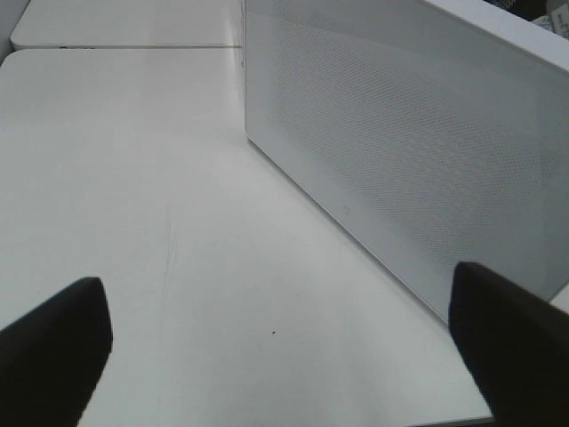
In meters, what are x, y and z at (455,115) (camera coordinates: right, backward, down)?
(0.112, -0.287, -0.051)

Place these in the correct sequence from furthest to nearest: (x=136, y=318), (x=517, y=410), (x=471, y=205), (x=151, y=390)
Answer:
(x=136, y=318) > (x=151, y=390) > (x=471, y=205) > (x=517, y=410)

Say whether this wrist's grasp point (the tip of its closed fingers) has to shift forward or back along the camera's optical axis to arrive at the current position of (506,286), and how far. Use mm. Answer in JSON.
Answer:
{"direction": "back", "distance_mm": 19}

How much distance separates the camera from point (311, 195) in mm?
488

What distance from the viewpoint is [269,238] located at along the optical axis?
456mm

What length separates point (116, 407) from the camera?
1.114 feet

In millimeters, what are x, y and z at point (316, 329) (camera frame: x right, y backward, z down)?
(30, -391, 120)

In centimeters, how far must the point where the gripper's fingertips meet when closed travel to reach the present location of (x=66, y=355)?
5.3

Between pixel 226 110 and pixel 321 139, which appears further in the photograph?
pixel 226 110

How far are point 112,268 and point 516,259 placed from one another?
1.133 feet

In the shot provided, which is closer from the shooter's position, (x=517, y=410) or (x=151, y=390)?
(x=517, y=410)

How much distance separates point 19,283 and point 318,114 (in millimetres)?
316

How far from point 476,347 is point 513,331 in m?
0.018

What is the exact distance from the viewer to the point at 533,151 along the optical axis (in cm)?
25.6

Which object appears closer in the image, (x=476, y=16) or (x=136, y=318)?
(x=476, y=16)

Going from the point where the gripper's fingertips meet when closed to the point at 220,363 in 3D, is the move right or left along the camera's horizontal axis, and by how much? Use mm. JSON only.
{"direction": "left", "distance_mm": 51}

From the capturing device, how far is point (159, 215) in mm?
470

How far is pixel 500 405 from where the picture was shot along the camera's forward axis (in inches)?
3.95

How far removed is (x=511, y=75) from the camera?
24.7cm

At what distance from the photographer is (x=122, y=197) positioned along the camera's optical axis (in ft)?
1.589

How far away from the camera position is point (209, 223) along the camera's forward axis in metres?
0.466

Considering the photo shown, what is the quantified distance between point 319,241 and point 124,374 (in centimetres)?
21.7

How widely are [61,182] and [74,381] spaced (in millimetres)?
445

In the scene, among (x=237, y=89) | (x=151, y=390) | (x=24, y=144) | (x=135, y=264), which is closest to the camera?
(x=151, y=390)

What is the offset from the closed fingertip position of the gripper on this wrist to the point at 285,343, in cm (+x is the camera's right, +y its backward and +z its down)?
(0.3, -26.0, 9.8)

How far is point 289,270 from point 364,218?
0.090 meters

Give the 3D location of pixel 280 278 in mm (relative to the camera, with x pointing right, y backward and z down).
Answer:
(-2, -425, 82)
